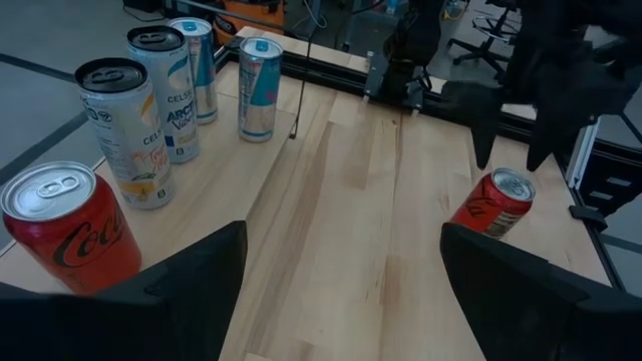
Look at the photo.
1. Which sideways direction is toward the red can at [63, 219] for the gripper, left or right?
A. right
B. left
B
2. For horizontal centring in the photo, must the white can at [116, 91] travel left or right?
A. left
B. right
B
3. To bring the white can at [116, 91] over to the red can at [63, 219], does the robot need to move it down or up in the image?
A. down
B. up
A
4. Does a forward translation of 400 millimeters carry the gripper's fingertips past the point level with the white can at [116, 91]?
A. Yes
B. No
A
